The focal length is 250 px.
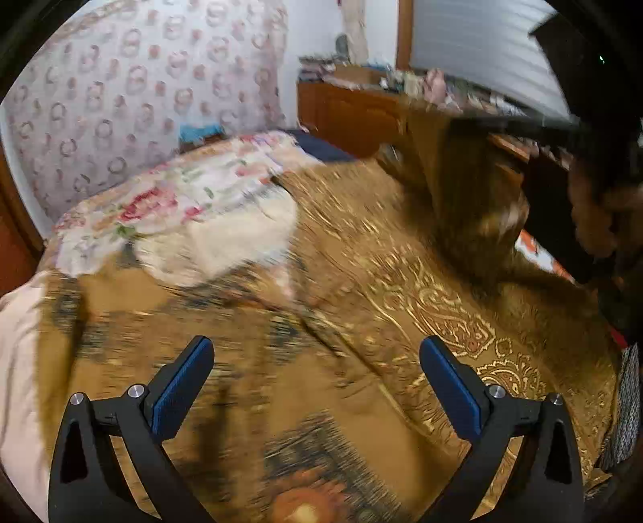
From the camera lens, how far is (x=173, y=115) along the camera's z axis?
1285 mm

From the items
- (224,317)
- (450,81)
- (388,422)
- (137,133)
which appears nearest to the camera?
(388,422)

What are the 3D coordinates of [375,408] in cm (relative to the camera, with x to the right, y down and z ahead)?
(3.7, 8.3, 13.1)

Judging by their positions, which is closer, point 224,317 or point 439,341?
point 439,341

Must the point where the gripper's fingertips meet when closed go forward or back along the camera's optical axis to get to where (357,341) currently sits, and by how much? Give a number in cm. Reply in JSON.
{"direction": "forward", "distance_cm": 3.0}

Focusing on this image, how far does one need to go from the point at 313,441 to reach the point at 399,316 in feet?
0.347

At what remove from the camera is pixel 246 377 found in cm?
14.1

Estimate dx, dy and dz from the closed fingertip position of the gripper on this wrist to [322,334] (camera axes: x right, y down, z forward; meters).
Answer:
(0.005, 0.007, 0.033)

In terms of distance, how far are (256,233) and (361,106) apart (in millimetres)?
1520

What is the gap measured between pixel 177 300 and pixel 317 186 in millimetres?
201

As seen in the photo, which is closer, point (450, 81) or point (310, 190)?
point (310, 190)

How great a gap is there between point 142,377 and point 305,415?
0.114 metres

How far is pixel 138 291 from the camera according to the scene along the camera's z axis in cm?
17.8

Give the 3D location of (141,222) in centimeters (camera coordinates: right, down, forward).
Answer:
(-57.5, -16.3, 67.0)

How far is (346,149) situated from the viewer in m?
1.623

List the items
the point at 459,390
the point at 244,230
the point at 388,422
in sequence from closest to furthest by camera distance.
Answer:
the point at 459,390, the point at 388,422, the point at 244,230

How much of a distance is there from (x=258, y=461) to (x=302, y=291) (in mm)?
123

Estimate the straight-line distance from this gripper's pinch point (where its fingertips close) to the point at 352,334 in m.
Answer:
0.042

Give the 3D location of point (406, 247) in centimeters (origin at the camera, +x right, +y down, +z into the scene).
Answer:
(8.6, -2.3, 22.5)

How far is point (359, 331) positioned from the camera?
6.50 inches

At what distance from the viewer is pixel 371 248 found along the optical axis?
22.2 cm

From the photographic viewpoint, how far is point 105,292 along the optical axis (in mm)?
174

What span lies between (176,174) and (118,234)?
402 millimetres

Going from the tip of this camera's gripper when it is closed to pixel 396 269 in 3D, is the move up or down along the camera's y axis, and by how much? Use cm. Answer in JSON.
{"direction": "up", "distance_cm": 3.7}

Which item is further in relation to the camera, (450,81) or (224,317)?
(450,81)

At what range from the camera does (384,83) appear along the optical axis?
1254mm

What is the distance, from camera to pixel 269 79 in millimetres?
1465
